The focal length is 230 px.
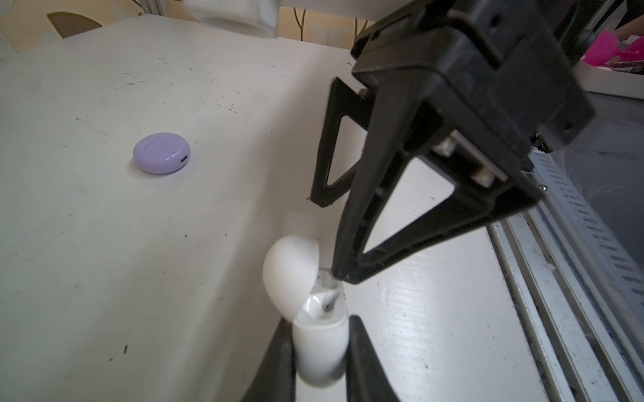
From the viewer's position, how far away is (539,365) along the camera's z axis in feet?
0.509

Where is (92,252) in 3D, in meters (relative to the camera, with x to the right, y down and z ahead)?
(-0.177, 0.038, 0.173)

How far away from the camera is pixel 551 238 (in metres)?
0.224

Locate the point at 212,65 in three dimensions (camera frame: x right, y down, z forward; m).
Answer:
(-0.198, -0.226, 0.405)

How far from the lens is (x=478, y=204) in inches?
3.30

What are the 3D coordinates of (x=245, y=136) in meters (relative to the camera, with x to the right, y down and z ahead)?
(-0.096, -0.075, 0.283)

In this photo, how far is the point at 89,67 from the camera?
35.7 centimetres

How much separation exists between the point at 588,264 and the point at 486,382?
0.159 meters

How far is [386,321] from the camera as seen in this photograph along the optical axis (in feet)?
0.534

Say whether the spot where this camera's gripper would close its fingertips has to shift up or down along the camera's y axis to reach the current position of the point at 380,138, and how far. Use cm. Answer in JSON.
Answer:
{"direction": "up", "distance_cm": 6.9}

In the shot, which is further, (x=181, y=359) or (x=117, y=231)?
(x=117, y=231)

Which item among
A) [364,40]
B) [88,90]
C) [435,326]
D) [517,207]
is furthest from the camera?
[88,90]

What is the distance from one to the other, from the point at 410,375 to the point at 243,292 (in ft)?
0.405

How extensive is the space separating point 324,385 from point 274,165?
210 mm

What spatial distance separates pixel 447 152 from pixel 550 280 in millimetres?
217

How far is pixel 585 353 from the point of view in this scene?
160 millimetres

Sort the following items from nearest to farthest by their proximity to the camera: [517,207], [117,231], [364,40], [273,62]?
[517,207] < [364,40] < [117,231] < [273,62]

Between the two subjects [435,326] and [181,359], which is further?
[435,326]

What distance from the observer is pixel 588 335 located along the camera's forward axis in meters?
0.170

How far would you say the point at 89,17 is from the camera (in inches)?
18.81

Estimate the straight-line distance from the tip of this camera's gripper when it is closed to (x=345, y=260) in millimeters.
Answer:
29

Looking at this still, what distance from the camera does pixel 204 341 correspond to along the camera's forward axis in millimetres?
144

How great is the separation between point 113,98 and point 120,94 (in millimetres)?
12

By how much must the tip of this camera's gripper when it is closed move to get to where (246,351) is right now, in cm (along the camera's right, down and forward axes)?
(-4.8, 3.9, 4.9)

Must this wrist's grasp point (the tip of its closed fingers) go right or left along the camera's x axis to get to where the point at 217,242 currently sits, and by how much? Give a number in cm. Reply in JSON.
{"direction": "left", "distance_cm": 8.7}

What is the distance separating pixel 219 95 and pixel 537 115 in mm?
373

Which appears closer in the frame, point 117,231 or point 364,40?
point 364,40
